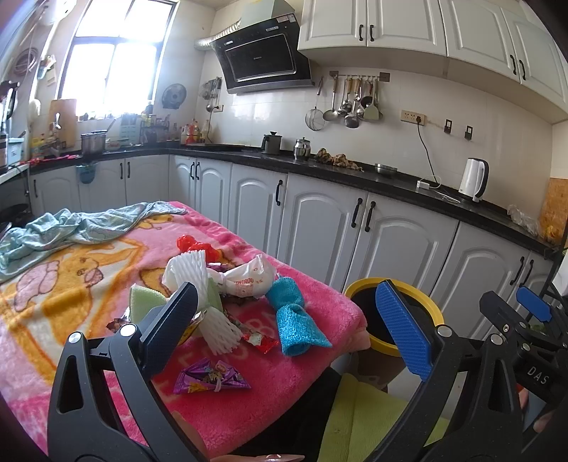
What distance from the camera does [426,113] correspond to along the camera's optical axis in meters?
1.005

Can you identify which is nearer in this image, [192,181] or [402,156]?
[402,156]

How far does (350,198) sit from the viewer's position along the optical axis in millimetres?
879

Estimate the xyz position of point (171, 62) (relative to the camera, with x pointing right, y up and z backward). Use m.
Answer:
(-1.251, 1.816, -1.669)

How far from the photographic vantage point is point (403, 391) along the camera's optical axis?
61.1 centimetres

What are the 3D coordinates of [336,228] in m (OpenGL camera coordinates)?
(0.230, -0.011, -0.950)

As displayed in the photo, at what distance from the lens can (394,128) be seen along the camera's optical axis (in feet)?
3.789

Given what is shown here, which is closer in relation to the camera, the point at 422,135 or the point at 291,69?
the point at 422,135

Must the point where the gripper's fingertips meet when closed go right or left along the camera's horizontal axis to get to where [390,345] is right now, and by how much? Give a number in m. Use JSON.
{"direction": "right", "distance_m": 0.203}

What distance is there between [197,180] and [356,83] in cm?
131.5

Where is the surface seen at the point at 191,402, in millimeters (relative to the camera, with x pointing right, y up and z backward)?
(-104, -197, -169)

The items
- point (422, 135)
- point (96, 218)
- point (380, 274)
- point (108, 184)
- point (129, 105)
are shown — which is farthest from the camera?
point (129, 105)

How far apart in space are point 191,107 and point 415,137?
2.291m

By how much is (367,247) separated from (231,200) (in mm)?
829

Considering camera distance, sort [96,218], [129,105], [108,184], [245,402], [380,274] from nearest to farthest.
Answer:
[245,402] → [96,218] → [380,274] → [108,184] → [129,105]

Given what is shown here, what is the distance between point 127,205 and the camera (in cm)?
143.9

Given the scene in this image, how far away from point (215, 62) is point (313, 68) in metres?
1.361

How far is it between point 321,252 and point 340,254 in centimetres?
10.1

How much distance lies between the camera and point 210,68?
1.942 metres

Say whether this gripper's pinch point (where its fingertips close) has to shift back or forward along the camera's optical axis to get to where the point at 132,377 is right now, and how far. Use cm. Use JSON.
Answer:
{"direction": "back", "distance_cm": 8.9}

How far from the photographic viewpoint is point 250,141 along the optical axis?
6.005 ft

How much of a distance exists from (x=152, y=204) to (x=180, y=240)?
1.409ft

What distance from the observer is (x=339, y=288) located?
1004mm

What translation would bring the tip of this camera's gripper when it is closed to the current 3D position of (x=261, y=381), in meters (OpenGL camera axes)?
(-0.028, -0.155, -0.087)

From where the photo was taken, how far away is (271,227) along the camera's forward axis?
1.166 meters

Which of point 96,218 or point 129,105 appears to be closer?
point 96,218

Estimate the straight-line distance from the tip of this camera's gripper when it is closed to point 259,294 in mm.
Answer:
218
